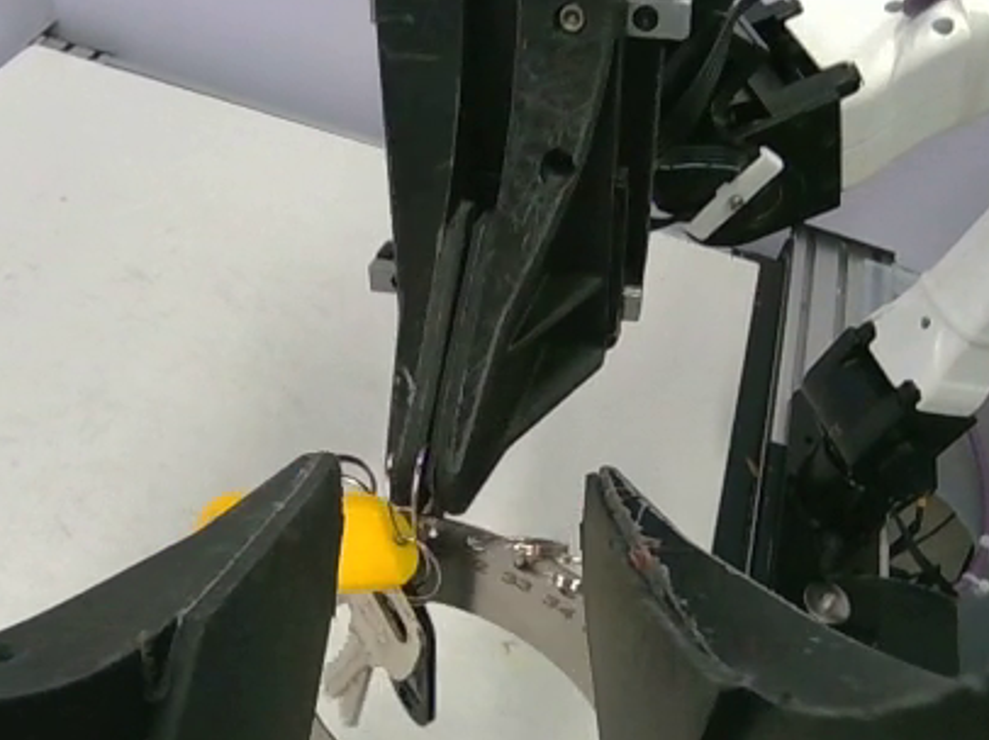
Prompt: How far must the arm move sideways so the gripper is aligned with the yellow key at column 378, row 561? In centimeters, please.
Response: 1.8cm left

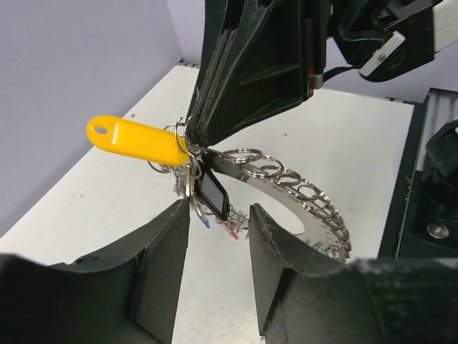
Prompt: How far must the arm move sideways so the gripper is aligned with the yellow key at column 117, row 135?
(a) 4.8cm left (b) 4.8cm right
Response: (a) 4.8cm left

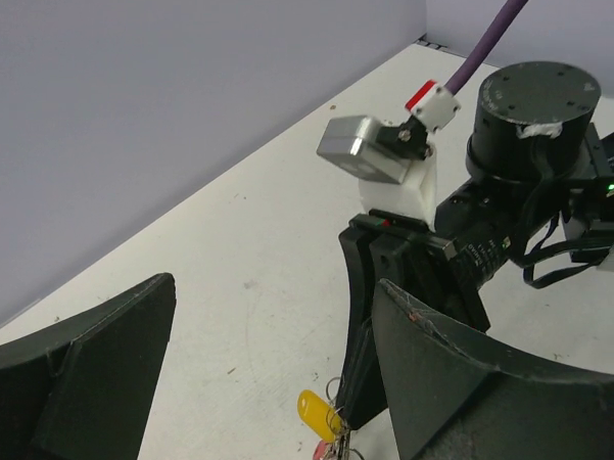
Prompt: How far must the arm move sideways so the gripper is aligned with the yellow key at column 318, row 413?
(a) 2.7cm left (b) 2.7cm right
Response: (b) 2.7cm right

